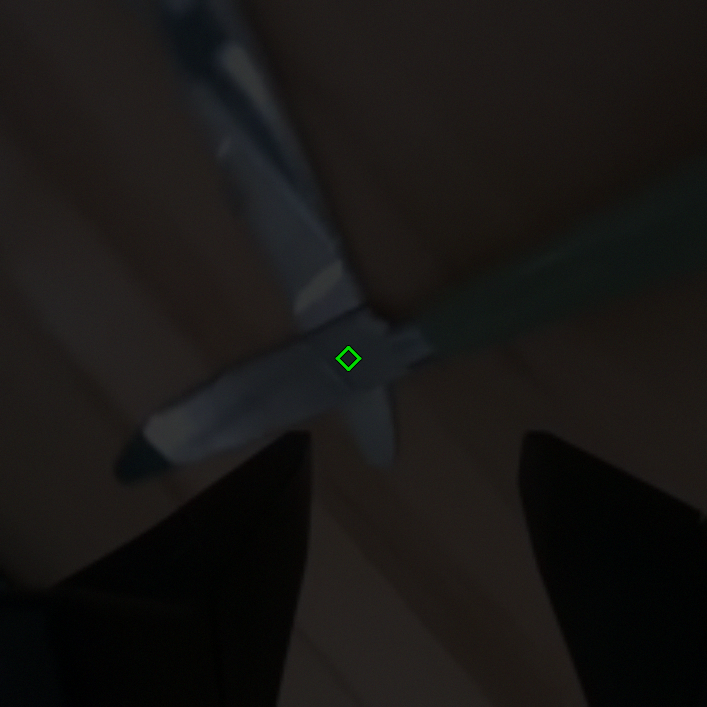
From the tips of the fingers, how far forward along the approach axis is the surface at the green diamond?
47 millimetres

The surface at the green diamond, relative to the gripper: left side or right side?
Left

